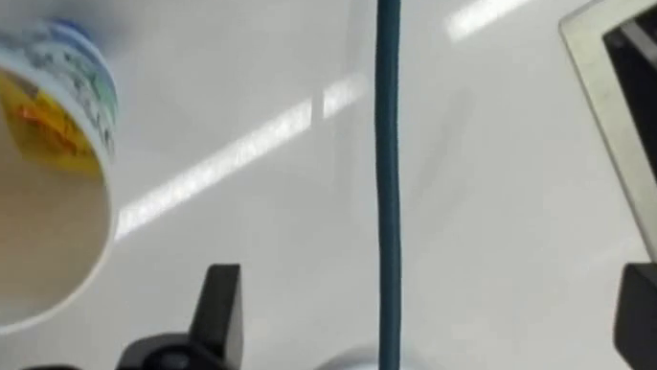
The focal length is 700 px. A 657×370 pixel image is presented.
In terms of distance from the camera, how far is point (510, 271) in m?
0.417

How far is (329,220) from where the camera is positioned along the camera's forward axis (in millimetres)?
385

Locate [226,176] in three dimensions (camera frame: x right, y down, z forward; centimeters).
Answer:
(-5.4, -0.4, 36.7)

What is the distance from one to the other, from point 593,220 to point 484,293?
0.075 metres

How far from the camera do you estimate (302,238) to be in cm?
38.7

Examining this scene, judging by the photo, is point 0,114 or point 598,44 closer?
point 0,114

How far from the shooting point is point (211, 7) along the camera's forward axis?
0.335m

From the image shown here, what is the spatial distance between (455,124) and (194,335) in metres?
0.273

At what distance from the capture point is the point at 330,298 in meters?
0.403

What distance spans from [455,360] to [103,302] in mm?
213

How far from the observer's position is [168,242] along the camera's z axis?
37.6cm

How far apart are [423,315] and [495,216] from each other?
0.240 ft

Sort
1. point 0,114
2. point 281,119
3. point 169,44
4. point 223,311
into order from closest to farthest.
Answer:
point 223,311
point 0,114
point 169,44
point 281,119

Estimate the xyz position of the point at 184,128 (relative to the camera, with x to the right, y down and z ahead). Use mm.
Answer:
(-73, -28, 355)

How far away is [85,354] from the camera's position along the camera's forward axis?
1.290ft

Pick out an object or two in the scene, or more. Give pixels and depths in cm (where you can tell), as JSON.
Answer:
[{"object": "yellow wrapper", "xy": [43, 127], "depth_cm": 27.2}, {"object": "thick cable", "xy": [389, 137]}]

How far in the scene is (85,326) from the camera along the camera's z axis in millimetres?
386

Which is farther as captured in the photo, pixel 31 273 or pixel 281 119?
pixel 281 119
